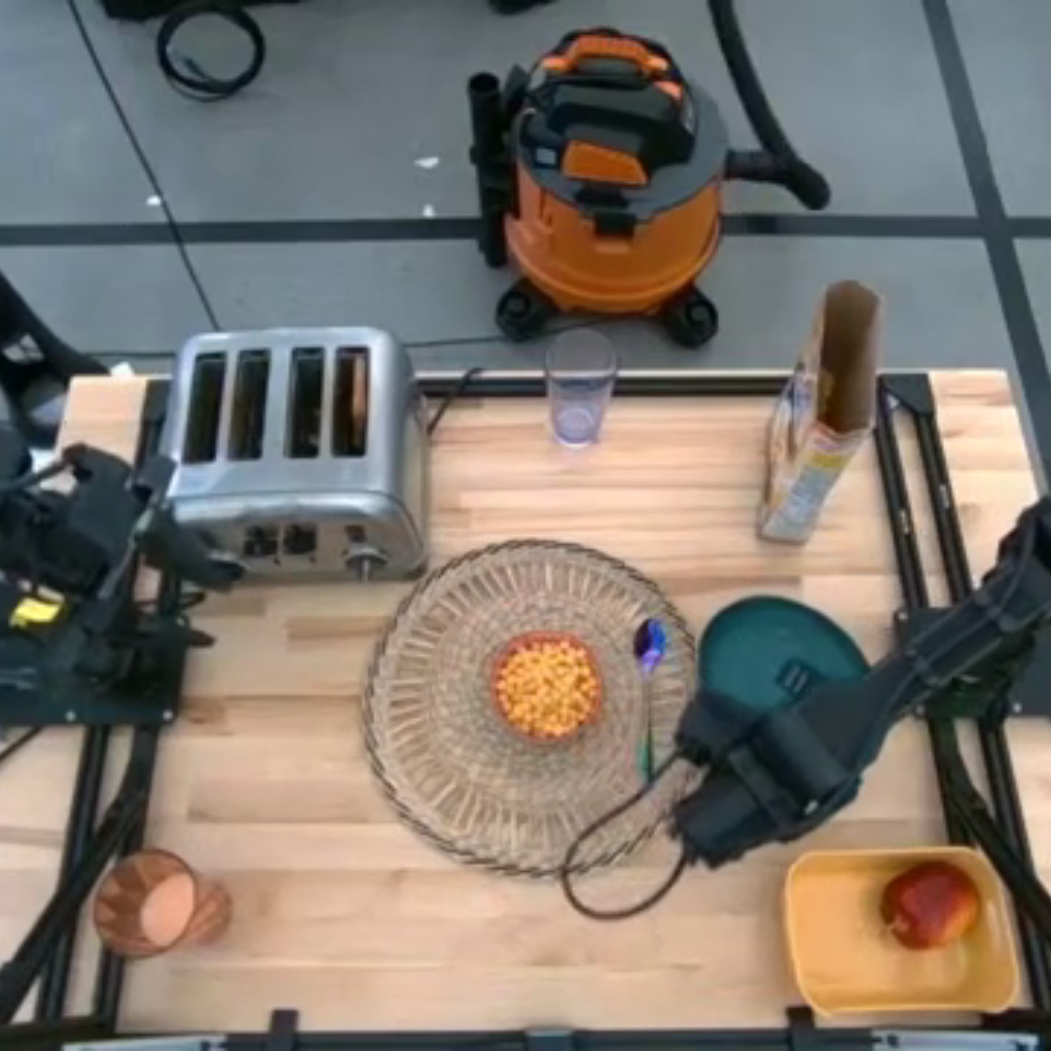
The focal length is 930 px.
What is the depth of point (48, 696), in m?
0.60
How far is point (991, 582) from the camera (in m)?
0.63
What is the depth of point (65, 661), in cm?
57.8
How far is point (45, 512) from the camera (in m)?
0.62
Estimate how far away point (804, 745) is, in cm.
63.3
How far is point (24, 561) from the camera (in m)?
0.61
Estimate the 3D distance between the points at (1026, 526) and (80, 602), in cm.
66.1
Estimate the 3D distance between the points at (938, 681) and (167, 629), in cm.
52.5
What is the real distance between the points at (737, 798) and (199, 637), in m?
0.40
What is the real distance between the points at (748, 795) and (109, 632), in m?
0.46
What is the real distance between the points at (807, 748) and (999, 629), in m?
0.15
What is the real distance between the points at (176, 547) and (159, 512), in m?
0.03
